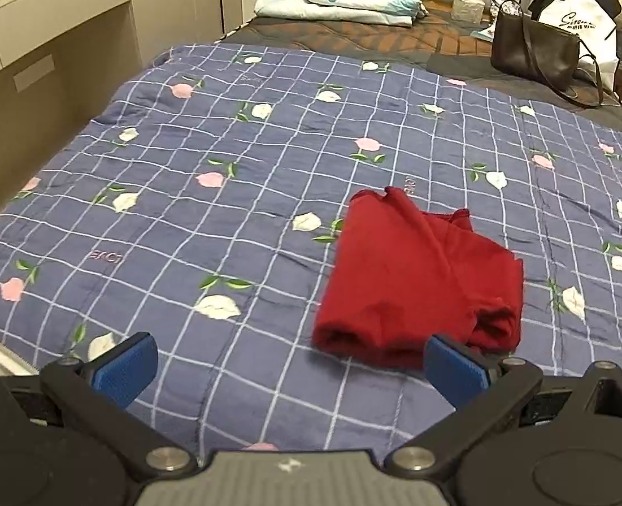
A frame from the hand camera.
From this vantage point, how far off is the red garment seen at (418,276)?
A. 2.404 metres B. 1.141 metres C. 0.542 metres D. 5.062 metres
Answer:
C.
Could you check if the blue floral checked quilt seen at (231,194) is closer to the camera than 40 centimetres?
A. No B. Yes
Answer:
A.
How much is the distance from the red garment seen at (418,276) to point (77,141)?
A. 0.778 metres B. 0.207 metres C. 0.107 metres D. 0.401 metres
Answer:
A.
